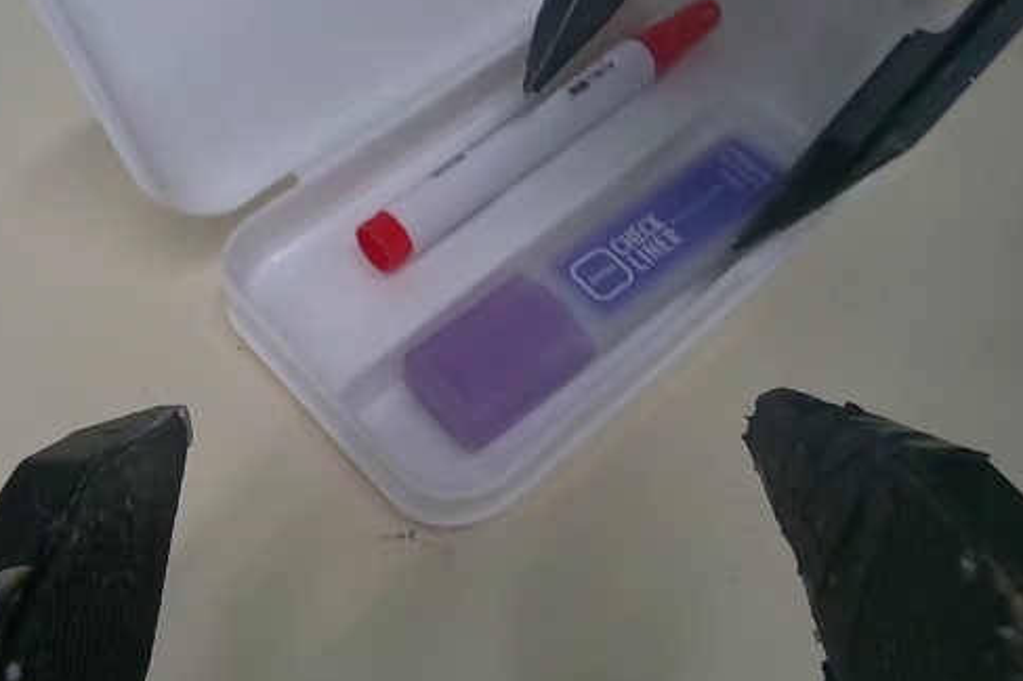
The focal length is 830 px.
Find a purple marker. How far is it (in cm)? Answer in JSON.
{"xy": [519, 343], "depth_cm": 18.0}
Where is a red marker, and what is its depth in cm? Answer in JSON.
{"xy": [482, 173], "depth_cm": 21.6}
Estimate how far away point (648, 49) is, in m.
0.23
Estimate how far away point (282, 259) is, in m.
0.21
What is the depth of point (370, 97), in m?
0.23
